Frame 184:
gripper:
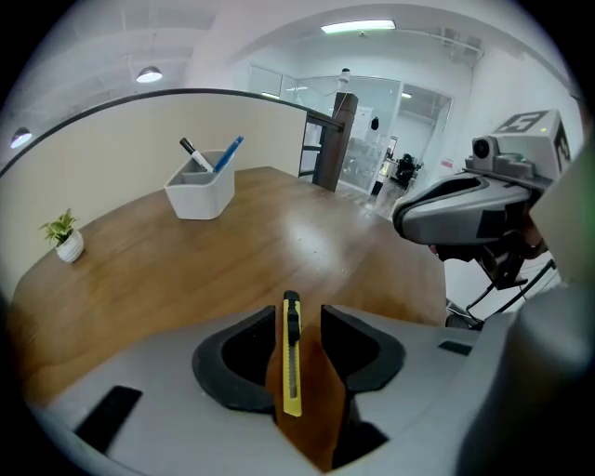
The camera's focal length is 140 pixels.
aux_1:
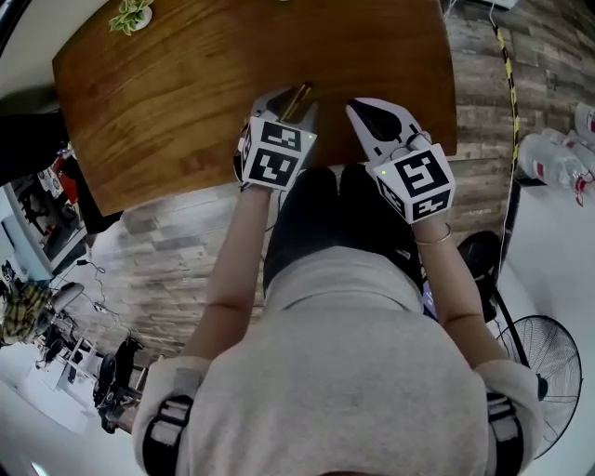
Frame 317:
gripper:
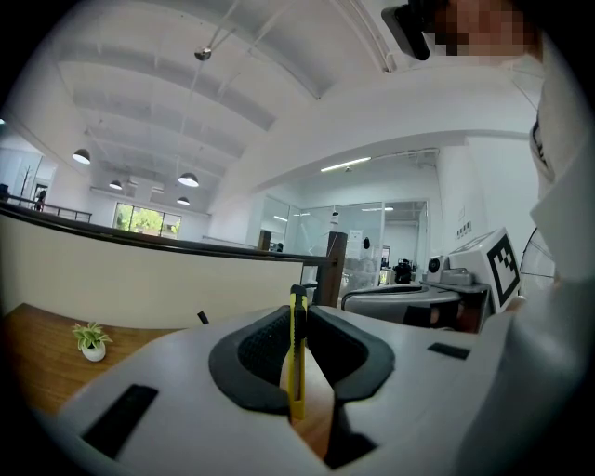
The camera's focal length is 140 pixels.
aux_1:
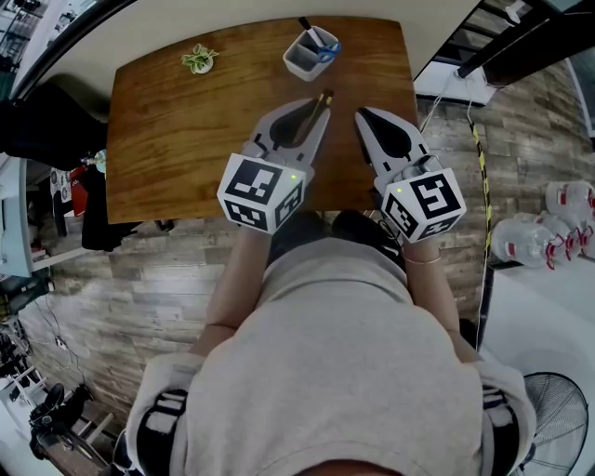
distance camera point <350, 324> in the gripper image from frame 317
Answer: 2.8 inches
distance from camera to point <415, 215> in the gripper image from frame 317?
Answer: 135.0 inches
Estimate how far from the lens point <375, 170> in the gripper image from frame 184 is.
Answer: 98.3 inches
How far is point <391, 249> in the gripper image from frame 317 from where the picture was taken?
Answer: 180.6 inches
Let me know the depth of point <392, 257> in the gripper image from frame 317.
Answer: 179.7 inches
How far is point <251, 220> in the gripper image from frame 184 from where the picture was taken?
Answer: 8.7 inches
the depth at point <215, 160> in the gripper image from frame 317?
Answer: 149.5 inches
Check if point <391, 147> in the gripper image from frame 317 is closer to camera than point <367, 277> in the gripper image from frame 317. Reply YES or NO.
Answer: YES
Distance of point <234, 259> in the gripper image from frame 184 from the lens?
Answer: 6.2 inches
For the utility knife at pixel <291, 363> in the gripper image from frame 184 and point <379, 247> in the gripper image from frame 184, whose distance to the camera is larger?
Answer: Point <379, 247> in the gripper image from frame 184
